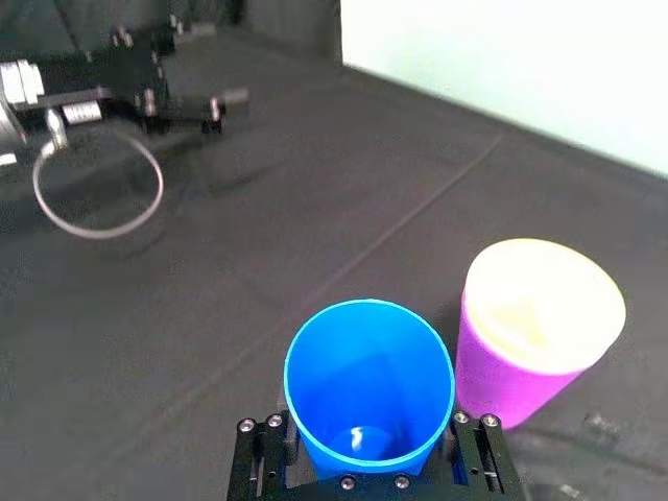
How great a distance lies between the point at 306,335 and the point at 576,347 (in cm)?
10.8

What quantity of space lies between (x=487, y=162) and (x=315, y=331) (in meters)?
0.318

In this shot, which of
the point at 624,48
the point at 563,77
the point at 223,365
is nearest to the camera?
the point at 223,365

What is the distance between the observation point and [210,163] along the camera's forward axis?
0.427m

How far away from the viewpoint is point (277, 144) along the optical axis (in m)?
0.448

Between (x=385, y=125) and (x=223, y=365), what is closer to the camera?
(x=223, y=365)

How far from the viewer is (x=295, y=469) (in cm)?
21.3

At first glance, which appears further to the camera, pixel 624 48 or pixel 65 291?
pixel 624 48

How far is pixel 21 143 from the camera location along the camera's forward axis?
0.274m

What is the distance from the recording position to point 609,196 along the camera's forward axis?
0.367 metres

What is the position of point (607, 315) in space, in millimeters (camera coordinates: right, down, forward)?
(112, 24, 169)

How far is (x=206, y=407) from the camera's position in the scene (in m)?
0.245

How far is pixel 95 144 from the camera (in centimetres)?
46.0

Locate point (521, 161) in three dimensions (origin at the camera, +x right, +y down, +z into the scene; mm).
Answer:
(183, -96, 409)

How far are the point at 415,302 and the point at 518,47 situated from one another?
0.585 metres

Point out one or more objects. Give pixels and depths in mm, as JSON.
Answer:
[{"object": "purple cup", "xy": [506, 381], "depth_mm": 181}]

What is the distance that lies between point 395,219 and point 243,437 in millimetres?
245

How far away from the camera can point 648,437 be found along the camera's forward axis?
0.223 meters
